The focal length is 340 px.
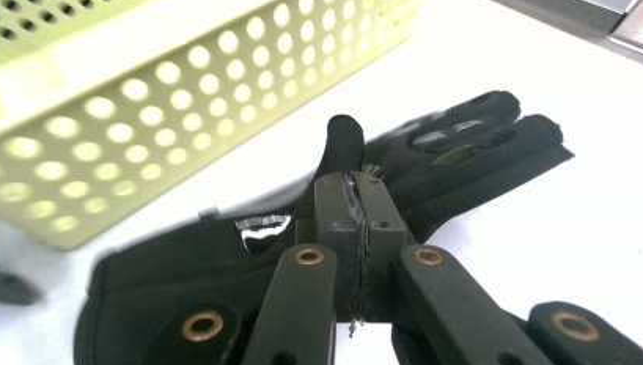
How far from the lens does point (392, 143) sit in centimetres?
20.0

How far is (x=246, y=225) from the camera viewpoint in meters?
0.18

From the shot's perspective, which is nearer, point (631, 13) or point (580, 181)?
point (580, 181)

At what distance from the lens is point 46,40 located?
266 mm

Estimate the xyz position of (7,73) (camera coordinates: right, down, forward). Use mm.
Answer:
(-239, -83, 255)

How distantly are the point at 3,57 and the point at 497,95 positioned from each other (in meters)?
0.35

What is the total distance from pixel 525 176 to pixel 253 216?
0.14 m

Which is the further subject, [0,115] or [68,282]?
[0,115]

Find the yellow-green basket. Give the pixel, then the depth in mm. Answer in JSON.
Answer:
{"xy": [142, 112], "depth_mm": 148}

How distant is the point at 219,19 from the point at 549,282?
0.19 m

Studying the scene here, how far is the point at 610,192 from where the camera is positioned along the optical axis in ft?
0.60

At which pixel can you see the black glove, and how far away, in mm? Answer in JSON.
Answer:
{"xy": [220, 277], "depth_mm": 161}

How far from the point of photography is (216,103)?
17.3 cm

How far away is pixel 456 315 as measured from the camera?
0.181 feet

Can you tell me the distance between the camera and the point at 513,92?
0.23 metres

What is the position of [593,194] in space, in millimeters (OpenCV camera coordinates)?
(145, 6, 183)

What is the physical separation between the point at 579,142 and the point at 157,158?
236 mm

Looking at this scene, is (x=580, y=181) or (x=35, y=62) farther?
(x=35, y=62)

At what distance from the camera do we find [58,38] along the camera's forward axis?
270 millimetres
